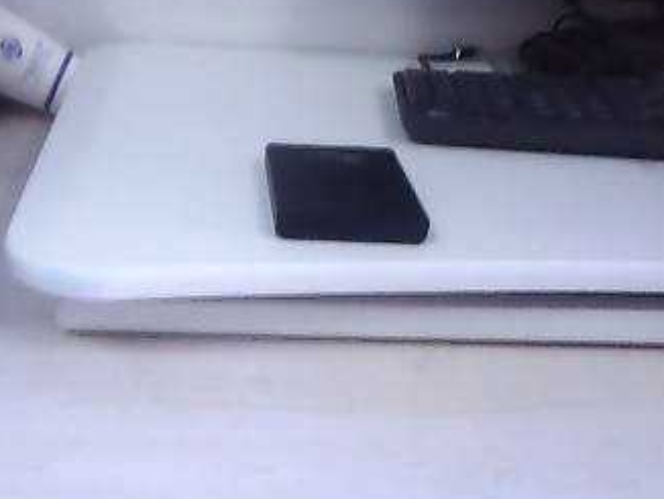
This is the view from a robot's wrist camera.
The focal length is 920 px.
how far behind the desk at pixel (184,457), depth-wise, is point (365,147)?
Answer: about 7.2 inches
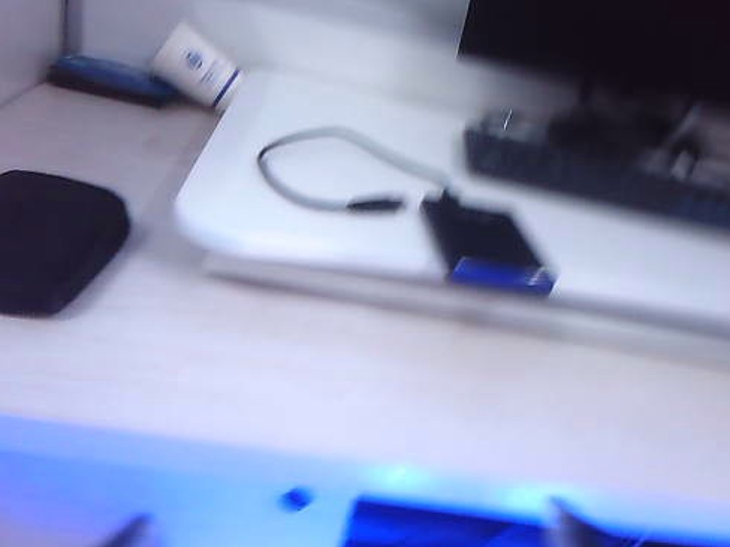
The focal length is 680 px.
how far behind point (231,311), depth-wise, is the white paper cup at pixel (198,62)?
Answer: about 12.4 inches
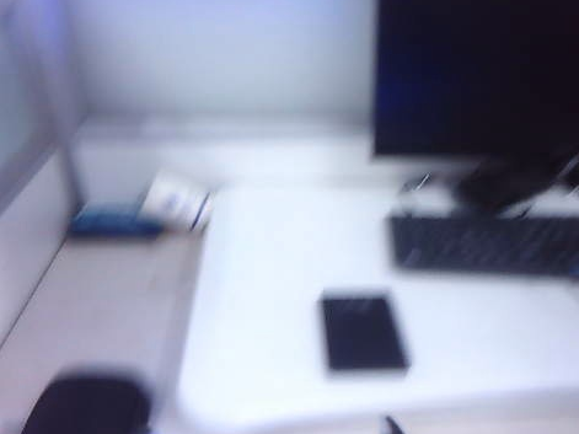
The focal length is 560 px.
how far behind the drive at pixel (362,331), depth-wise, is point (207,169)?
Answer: about 12.5 inches
